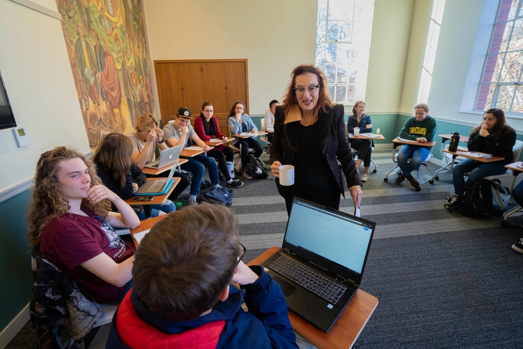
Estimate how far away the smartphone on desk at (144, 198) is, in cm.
200.0
